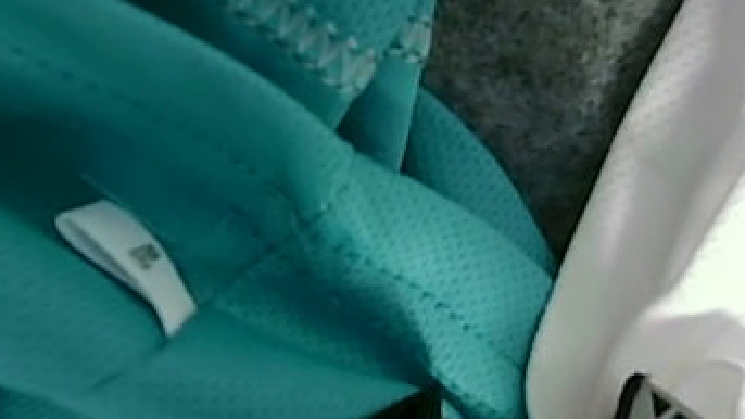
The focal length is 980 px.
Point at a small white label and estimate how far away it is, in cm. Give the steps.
Location: (100, 233)
Edge pixels: (79, 208), (190, 319)
Apparent size = sqrt((190 - 79)**2 + (319 - 208)**2) = 157 px
Actual size ~ 1.8 cm
Distance = focal length * actual size / apparent size = 980 * 1.8 / 157 = 11.2 cm
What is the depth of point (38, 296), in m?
0.103
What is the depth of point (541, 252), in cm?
13.2
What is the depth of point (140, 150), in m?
0.111
